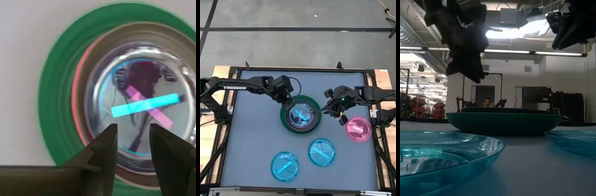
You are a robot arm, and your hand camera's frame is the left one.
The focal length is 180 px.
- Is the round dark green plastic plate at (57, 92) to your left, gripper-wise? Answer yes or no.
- Yes
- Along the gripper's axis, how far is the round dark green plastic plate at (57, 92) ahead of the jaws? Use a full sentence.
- Along the tool axis, the round dark green plastic plate at (57, 92) sits beyond the tool tip by 78 mm.
